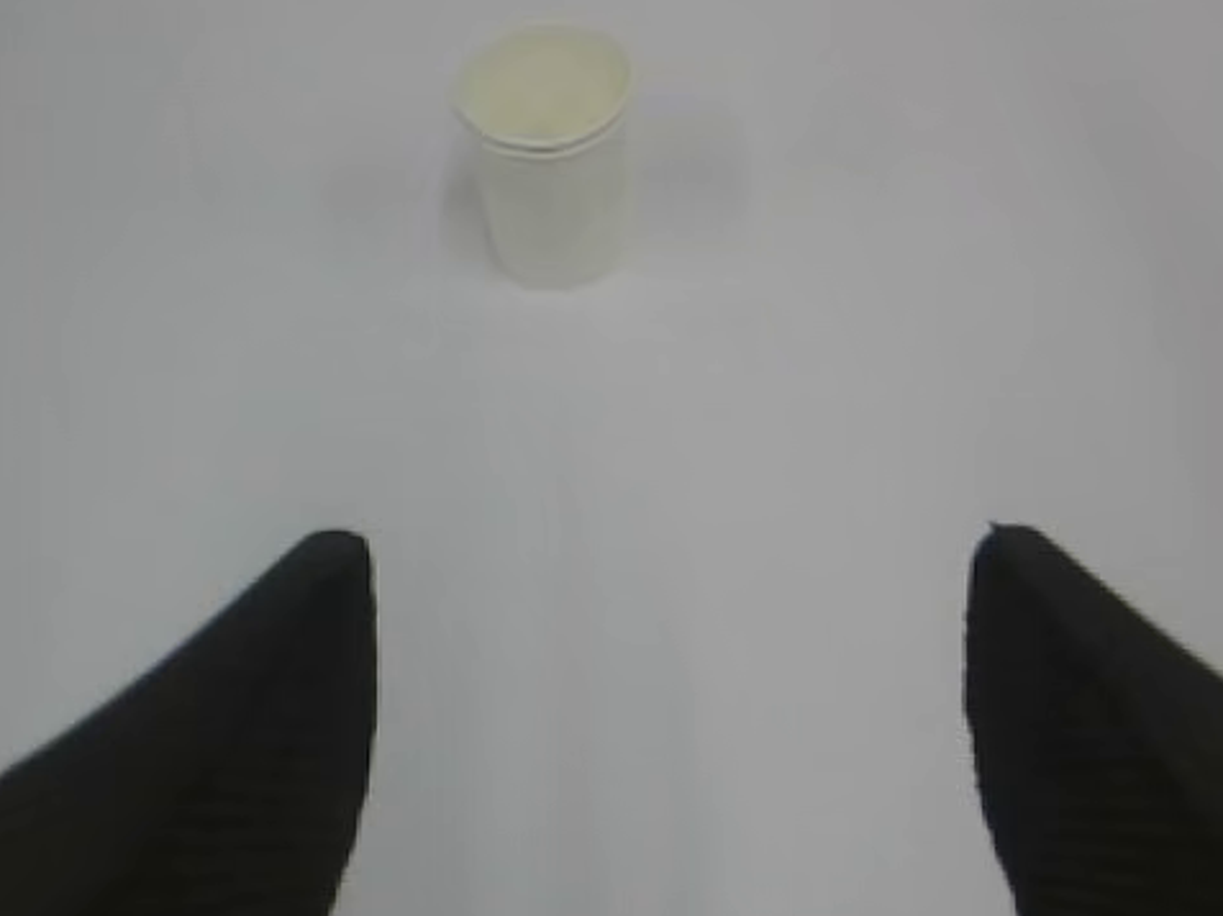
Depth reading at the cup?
The camera is 51.2 cm from the cup.
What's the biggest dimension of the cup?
About 10.5 cm, I think.
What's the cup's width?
5.5 cm, roughly.
